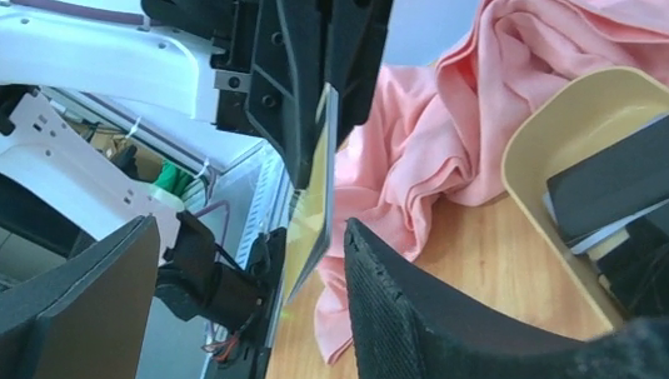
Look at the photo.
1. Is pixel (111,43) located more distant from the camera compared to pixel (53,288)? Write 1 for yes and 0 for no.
1
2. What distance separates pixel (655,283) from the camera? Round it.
29 cm.
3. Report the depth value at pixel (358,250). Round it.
12 cm.
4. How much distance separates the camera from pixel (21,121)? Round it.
40 cm.
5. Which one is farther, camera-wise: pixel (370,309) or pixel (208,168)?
Pixel (208,168).
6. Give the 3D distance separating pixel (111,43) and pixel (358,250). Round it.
28 cm.
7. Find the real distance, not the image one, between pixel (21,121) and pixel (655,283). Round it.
43 cm.
